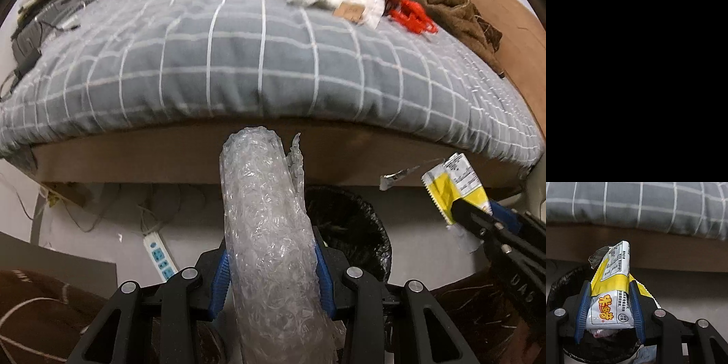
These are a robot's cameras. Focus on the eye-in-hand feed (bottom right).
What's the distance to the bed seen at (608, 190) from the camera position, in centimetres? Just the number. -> 17.4
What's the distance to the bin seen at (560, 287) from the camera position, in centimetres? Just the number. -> 36.6
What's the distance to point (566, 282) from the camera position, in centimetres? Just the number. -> 37.3
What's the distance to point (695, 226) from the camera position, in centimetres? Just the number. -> 21.0
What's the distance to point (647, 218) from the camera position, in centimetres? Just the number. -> 19.6
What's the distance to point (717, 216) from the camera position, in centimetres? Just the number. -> 19.9
